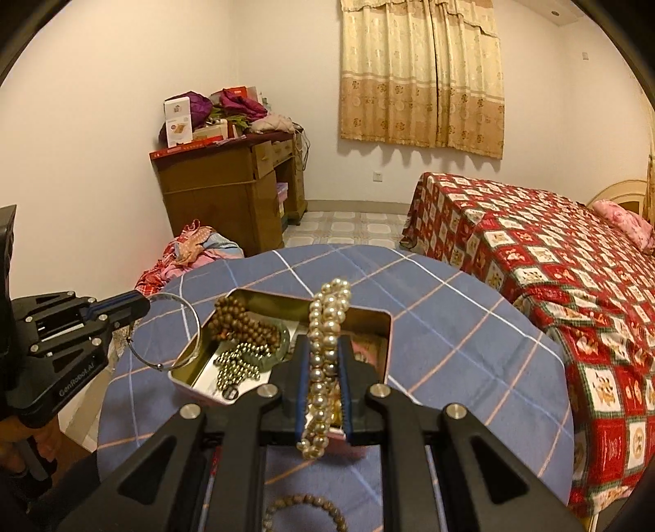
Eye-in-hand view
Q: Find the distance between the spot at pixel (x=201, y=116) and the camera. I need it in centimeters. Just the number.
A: 106.6
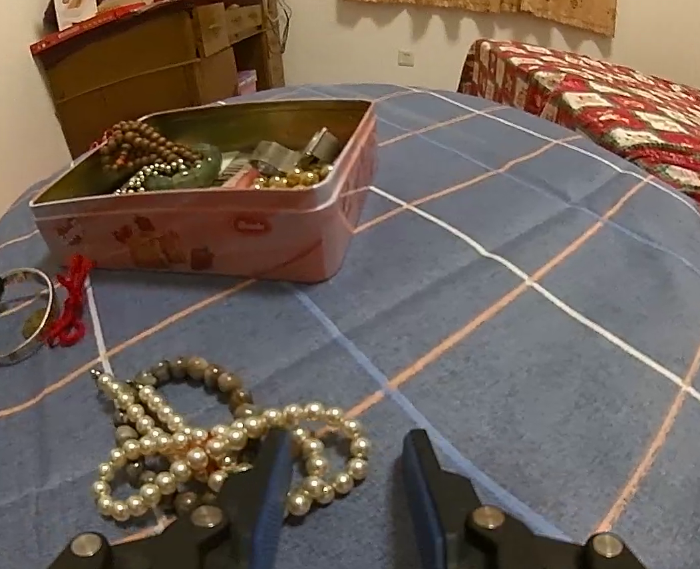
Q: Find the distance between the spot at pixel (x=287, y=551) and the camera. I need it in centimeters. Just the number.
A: 9.6
